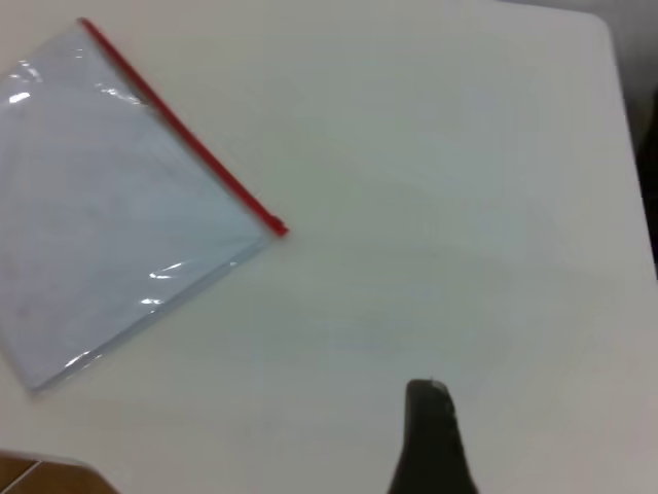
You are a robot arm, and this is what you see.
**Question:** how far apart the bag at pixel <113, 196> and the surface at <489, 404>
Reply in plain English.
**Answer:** Straight-line distance, the bag at pixel <113, 196> to the surface at <489, 404>: 36.4 cm.

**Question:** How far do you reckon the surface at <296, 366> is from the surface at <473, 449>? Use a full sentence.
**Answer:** Between the surface at <296, 366> and the surface at <473, 449>, the distance is 14.4 cm.

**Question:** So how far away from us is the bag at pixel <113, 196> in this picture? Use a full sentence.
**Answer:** Judging by eye, the bag at pixel <113, 196> is 55.9 cm from the camera.

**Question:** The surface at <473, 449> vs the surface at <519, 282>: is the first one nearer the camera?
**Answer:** Yes.

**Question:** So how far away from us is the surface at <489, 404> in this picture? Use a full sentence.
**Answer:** The camera is separated from the surface at <489, 404> by 48.0 cm.

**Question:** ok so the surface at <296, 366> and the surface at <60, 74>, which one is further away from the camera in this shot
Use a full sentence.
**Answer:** Checking the surface at <296, 366> against the surface at <60, 74>, the farther from the camera turns out to be the surface at <60, 74>.

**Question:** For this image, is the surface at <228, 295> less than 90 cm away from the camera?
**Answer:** Yes.

